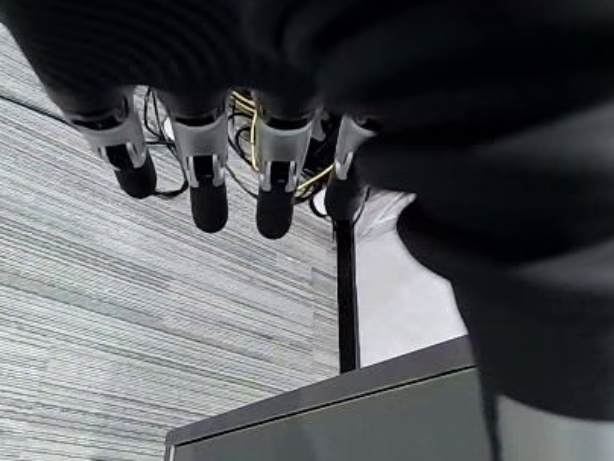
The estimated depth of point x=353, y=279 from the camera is 0.956 metres.
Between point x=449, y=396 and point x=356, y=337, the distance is 0.661 metres.
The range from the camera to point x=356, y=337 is 0.886 metres.
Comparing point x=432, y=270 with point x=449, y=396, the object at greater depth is point x=449, y=396.
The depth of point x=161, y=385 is 0.660 metres.
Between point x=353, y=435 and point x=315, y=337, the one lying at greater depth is point x=315, y=337.
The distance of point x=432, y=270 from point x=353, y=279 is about 0.892 metres.
